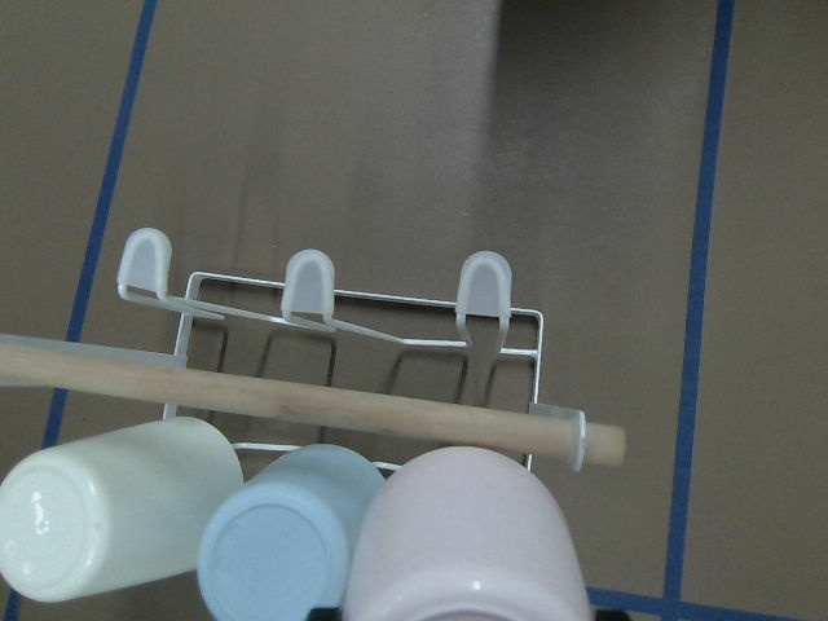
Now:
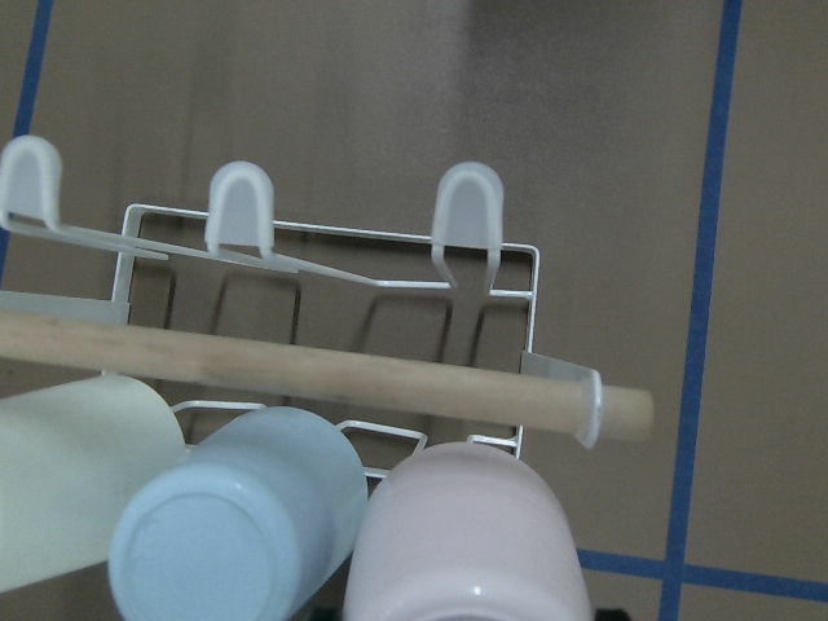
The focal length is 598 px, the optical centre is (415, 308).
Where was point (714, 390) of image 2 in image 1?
[703, 442]
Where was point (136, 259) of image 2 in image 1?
[195, 318]
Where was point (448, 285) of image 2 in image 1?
[464, 343]
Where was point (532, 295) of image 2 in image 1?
[537, 354]
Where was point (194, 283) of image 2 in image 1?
[244, 339]
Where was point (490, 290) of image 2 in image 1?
[501, 348]
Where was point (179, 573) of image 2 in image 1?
[252, 572]
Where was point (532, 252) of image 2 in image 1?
[537, 317]
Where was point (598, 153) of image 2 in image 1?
[597, 233]
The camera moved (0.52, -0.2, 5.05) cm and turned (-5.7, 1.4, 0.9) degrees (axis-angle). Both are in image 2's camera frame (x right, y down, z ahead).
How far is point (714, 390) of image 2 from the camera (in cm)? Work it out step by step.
Match in image 1: (703, 442)
Lens distortion: small
Without the rotation = (703, 442) rotated by (5.7, -1.4, -0.9) degrees = (682, 375)
Parallax in x = 682 - 714 = -32 px
Pixels from centre = 682 - 415 = 267 px
Depth = (focal length * move right - pixels from centre * move ahead) / parallax = (598 * 0.52 - 267 * 5.05) / (-32) = (310.96 - 1348.35) / (-32) = -1037.39 / (-32) = 32.4 cm
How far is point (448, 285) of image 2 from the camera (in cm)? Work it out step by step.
Match in image 1: (464, 343)
Lens distortion: small
Without the rotation = (464, 343) rotated by (5.7, -1.4, -0.9) degrees = (449, 283)
Parallax in y = 283 - 285 = -2 px, too small to triangulate
Depth by eye ~ 33.0 cm
